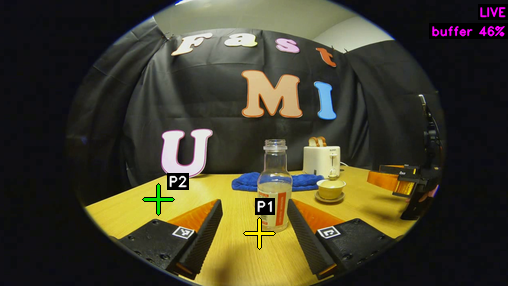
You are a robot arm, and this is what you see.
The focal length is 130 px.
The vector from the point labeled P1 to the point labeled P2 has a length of 317 mm.
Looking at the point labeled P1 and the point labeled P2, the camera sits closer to the point labeled P1.
